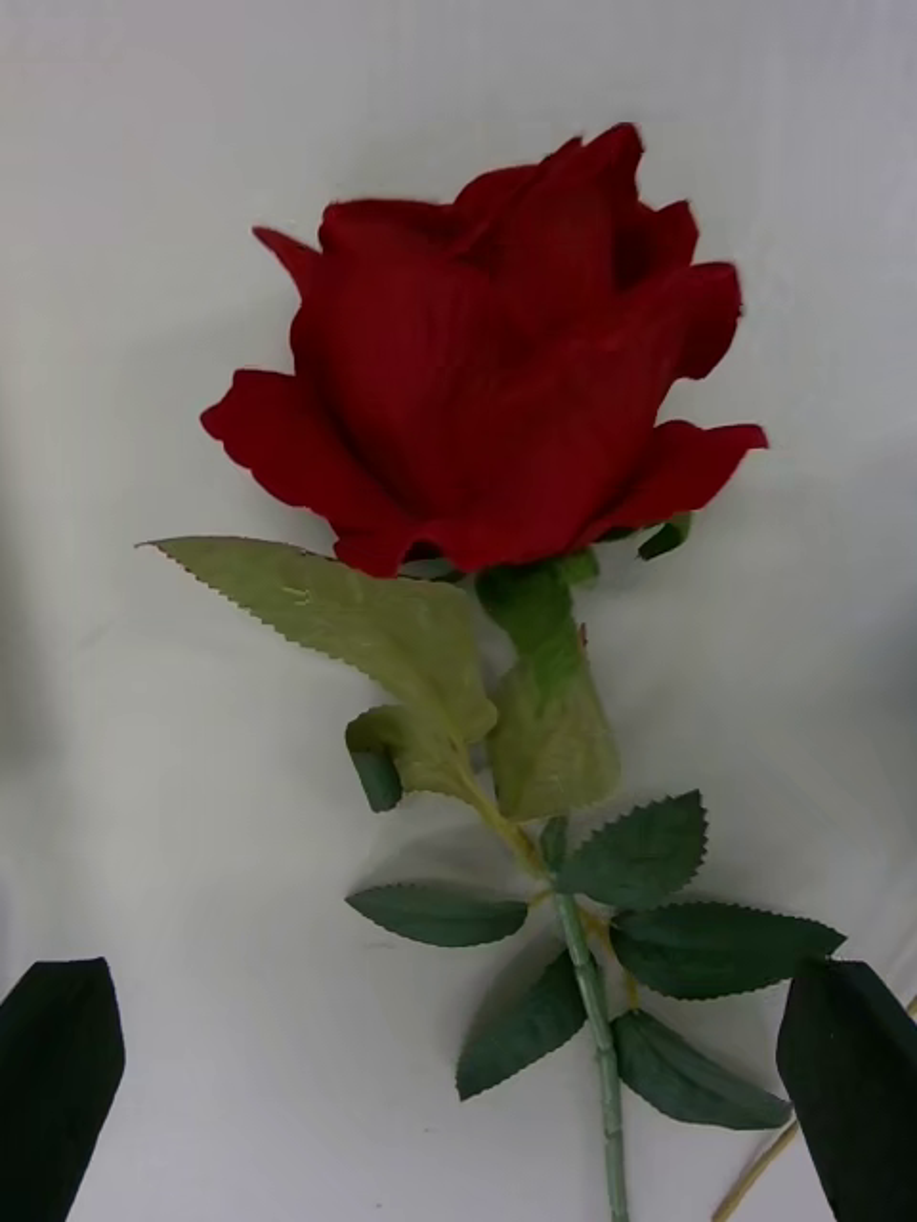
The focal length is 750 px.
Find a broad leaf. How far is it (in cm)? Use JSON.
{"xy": [650, 1058], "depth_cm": 21.3}
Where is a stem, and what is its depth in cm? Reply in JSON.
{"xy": [591, 986], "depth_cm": 20.3}
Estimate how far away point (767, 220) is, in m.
0.159
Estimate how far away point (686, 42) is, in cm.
14.8
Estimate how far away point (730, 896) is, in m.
0.207
